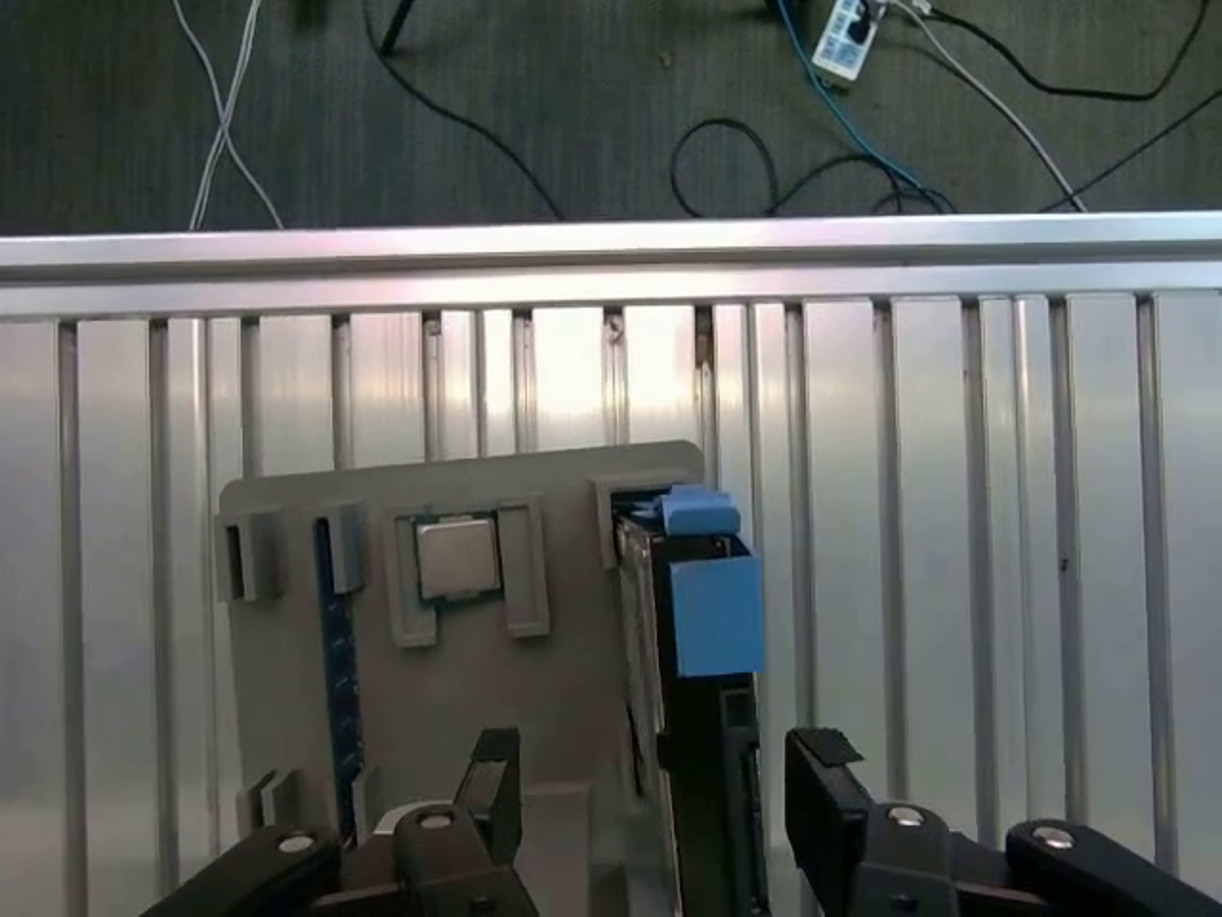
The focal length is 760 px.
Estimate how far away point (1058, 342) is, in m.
0.341
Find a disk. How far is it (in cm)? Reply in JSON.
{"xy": [697, 621], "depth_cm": 17.2}
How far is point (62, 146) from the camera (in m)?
1.182
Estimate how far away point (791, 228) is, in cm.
33.5
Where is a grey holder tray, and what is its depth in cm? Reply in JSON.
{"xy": [556, 707], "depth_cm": 32.1}
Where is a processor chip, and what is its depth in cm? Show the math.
Location: (459, 560)
Edge pixels: (453, 519), (461, 599)
Size in the image = sqrt((461 - 453)^2 + (599 - 519)^2) = 80 px
Real size: about 3.3 cm
Depth = focal length * real size / size in the image = 760 * 3.3 / 80 = 31.4 cm
